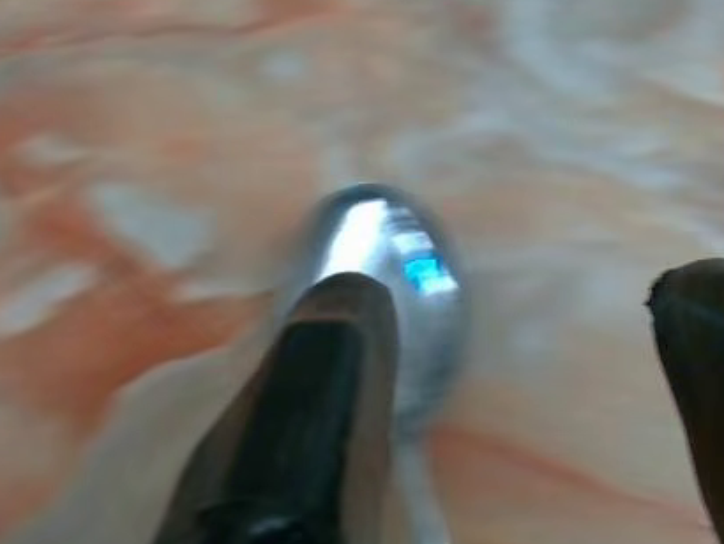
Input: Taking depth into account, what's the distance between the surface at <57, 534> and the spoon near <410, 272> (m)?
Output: I'd say 0.093m.
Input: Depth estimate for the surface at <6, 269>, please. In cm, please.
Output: 18.1cm.
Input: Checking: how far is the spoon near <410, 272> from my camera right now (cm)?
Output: About 17.1cm from the camera.
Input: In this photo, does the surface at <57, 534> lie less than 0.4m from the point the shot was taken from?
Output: Yep.
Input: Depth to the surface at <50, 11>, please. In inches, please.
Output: 9.2in.
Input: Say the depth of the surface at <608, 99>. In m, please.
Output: Close to 0.232m.
